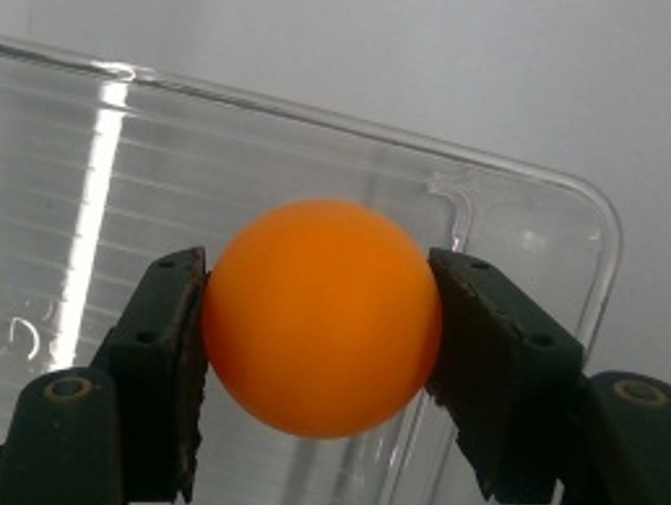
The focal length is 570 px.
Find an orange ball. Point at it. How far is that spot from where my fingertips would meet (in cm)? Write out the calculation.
Where the fingertips would meet: at (316, 295), depth: about 11.4 cm
Orange ball: at (323, 298), depth: about 7.7 cm
Forward = object depth - fingertip depth = 7.7 - 11.4 = -3.7 cm
Right of the fingertips: about -0.2 cm
Down from the fingertips: about -0.2 cm
Total distance = sqrt(forward^2 + right^2 + down^2) = sqrt((-3.7)^2 + (-0.2)^2 + (-0.2)^2) = 3.7 cm
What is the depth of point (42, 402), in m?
0.065
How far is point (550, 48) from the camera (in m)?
0.158
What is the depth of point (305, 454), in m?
0.184
